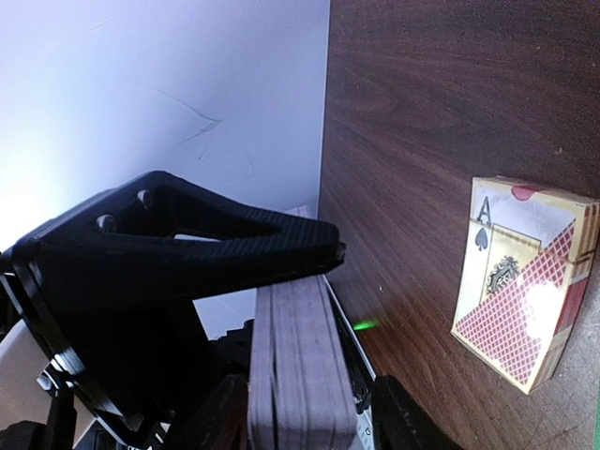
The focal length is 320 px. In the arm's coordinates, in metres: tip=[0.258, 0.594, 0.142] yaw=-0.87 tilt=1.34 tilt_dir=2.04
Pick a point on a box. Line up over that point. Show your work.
Box: at (532, 238)
Spot straight below the gripper: (309, 393)
Gap right in the picture ≈ -0.004 m
Gap up in the picture ≈ 0.043 m
Picture right, in the arm's axes = (cos(yaw), sin(yaw)) = (cos(-0.87), sin(-0.87)) = (0.645, -0.764)
Picture up, in the arm's axes = (-sin(yaw), cos(yaw)) = (0.764, 0.645)
Move = gap right · picture right + gap up · picture up = -0.004 · (0.645, -0.764) + 0.043 · (0.764, 0.645) = (0.030, 0.031) m
New position = tip + move = (0.258, 0.594) + (0.030, 0.031) = (0.288, 0.625) m
Distance to move = √(0.030² + 0.031²) = 0.043 m
Already lined up (within 0.02 m)? 0.043 ≥ 0.02, so no
